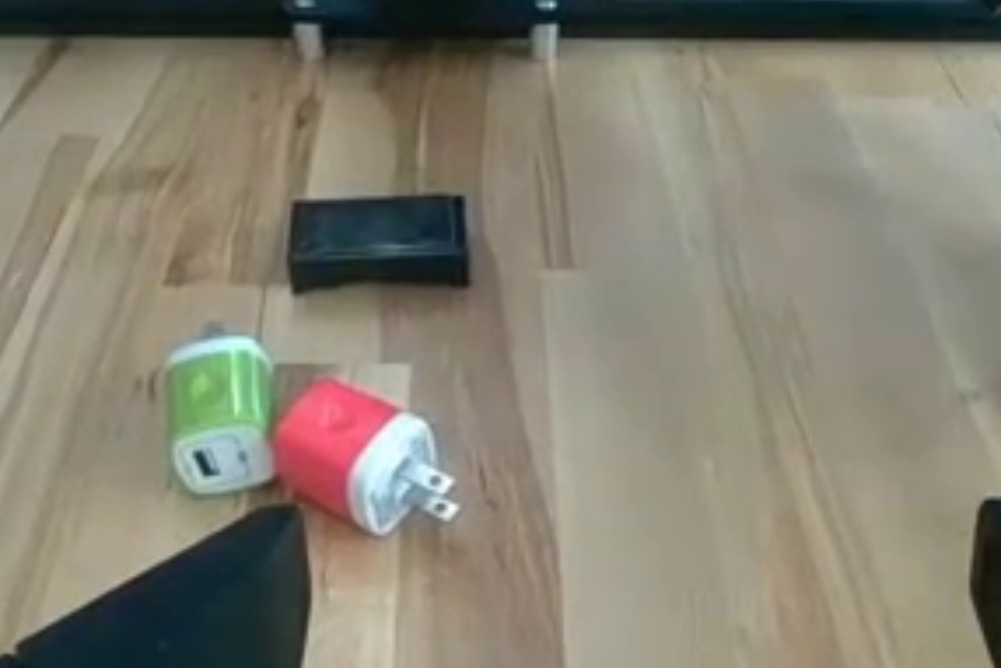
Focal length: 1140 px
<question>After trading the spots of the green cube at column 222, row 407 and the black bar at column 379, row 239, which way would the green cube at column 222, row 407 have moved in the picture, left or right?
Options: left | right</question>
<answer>right</answer>
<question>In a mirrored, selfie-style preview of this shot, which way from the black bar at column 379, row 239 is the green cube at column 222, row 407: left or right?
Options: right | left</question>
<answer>right</answer>
